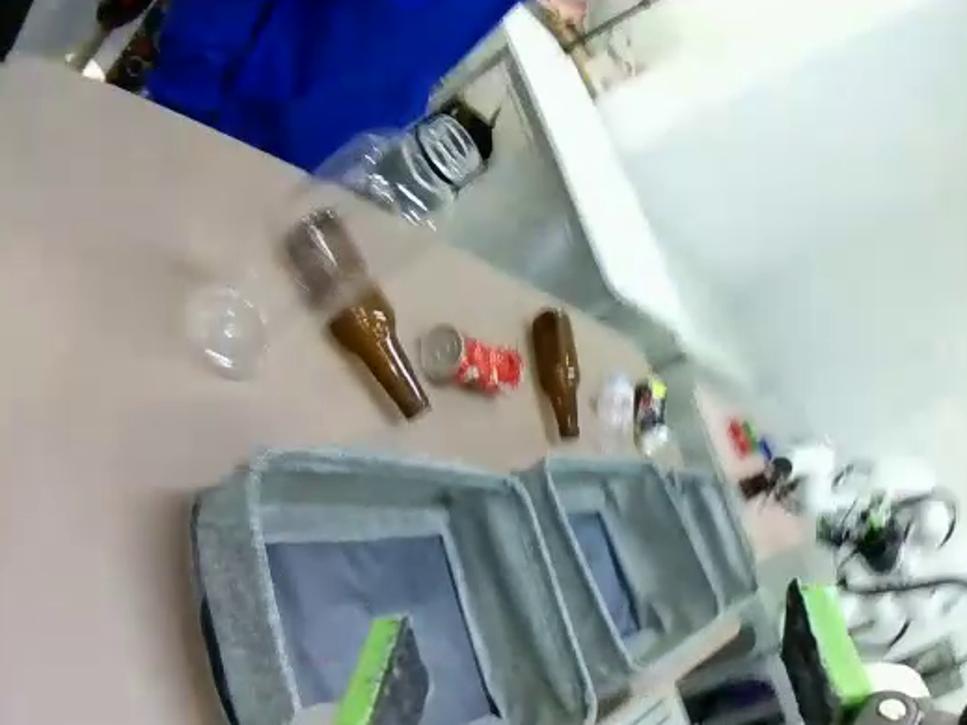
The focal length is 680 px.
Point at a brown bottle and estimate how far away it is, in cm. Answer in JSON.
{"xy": [554, 351], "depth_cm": 88.2}
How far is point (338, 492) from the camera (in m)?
0.45
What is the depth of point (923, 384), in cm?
354.8
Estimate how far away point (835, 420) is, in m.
3.78
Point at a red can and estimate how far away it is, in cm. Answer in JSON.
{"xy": [455, 356], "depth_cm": 64.3}
